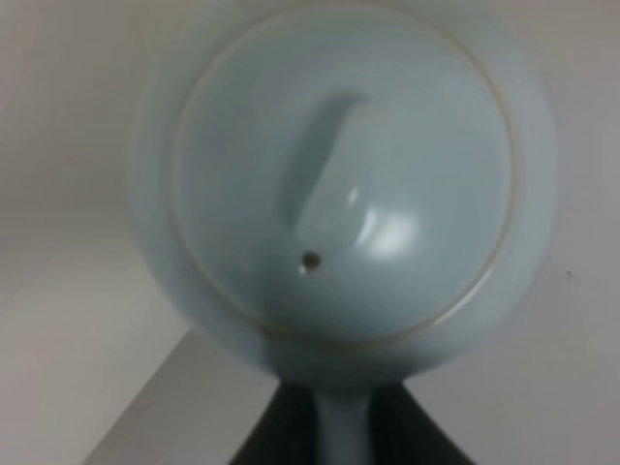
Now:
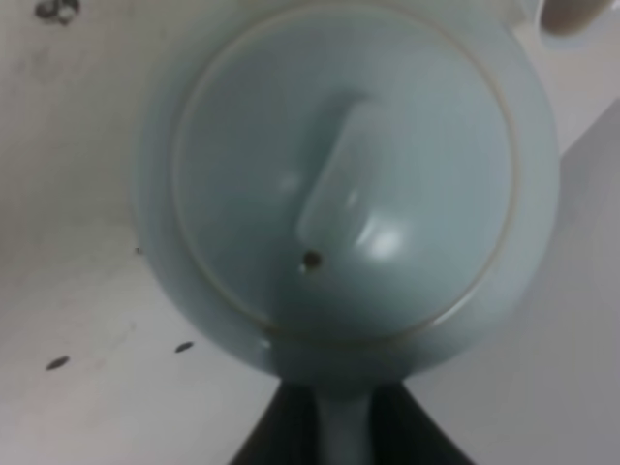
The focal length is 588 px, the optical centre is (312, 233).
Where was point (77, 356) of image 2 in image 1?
out of view
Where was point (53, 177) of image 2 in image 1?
out of view
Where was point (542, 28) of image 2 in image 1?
out of view
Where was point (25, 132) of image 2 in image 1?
out of view
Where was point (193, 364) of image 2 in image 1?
out of view
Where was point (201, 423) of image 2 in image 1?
out of view
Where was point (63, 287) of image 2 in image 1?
out of view
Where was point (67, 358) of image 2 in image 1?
out of view
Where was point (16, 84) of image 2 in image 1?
out of view
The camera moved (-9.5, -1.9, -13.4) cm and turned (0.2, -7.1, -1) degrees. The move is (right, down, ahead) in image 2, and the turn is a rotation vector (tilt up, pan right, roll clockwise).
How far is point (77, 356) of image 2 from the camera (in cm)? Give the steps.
In image 1: out of view, so can't triangulate
Depth ~ 27.6 cm
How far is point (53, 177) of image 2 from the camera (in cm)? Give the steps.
In image 1: out of view, so can't triangulate
Depth ~ 19.8 cm
